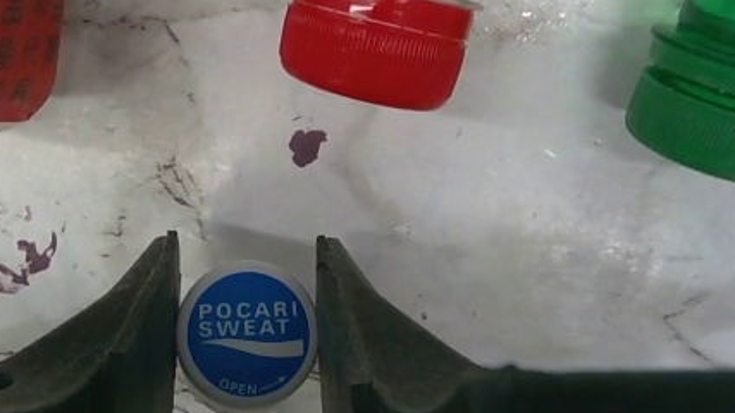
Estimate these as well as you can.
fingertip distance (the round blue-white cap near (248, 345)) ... 2.3 centimetres
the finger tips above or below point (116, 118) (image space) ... below
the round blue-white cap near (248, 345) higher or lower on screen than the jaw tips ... lower
